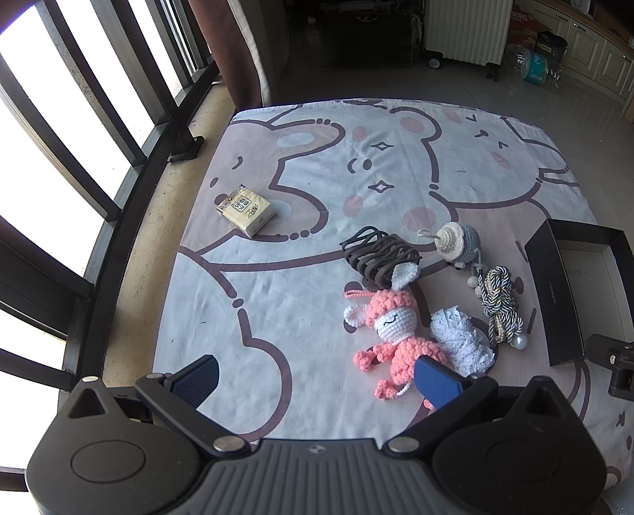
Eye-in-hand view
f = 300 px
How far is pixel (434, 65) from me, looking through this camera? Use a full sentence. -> Pixel (434, 65) appears at a camera distance of 884 mm.
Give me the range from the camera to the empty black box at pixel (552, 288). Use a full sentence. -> Relative to the camera, the empty black box at pixel (552, 288) sits at a depth of 281 mm.
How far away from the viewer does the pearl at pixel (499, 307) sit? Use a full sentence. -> Along the camera's viewing axis, the pearl at pixel (499, 307) is 283 mm out.
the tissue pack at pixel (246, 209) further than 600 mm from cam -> No.
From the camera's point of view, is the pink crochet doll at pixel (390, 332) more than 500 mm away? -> No.
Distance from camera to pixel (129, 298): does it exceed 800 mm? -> No.
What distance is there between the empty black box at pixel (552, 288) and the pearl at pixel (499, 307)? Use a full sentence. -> Going straight from the empty black box at pixel (552, 288) to the pearl at pixel (499, 307) covers 92 mm.
